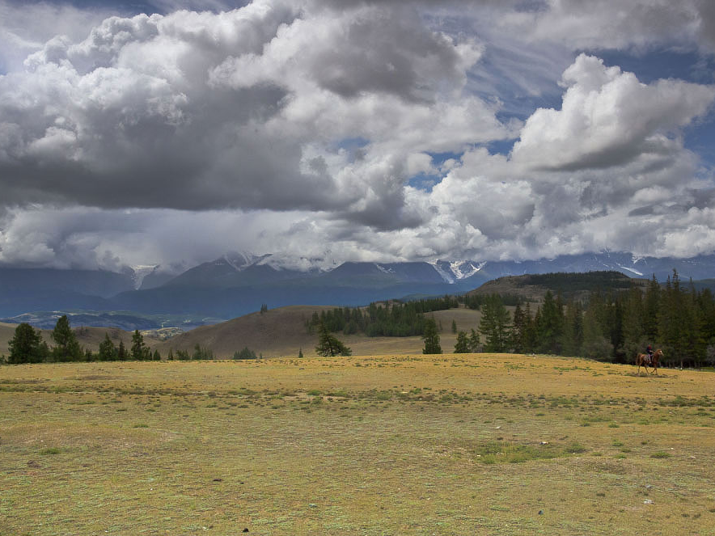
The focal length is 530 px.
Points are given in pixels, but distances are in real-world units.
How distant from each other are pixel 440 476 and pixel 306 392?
2222cm

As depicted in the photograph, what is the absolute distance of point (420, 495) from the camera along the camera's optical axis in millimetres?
13836

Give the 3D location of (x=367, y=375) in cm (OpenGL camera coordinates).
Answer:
(106, -1030, -5036)

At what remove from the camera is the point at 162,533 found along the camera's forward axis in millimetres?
11032

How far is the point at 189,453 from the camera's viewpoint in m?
18.8

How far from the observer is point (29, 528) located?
11.5m

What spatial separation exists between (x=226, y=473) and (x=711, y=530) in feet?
41.5

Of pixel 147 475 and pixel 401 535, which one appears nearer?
pixel 401 535

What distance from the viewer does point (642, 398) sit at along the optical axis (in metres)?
33.8

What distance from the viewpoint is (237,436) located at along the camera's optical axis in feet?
72.0

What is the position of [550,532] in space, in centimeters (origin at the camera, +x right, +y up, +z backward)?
(407, -558, -1083)

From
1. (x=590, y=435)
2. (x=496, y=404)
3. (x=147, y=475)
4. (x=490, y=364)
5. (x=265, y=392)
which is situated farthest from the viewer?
(x=490, y=364)

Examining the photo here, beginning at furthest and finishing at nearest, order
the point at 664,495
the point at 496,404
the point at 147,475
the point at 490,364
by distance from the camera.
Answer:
1. the point at 490,364
2. the point at 496,404
3. the point at 147,475
4. the point at 664,495

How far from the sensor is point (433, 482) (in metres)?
15.1

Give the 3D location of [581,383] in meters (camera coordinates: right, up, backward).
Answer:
(18.81, -9.76, -43.04)

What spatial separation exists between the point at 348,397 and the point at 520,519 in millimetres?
23659

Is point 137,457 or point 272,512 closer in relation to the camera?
point 272,512

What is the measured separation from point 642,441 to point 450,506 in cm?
1148

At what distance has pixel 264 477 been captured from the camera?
15725 millimetres

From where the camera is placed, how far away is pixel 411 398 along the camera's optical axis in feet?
113

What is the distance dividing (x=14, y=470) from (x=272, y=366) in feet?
152

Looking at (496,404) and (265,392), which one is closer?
(496,404)

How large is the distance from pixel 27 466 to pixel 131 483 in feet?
13.9
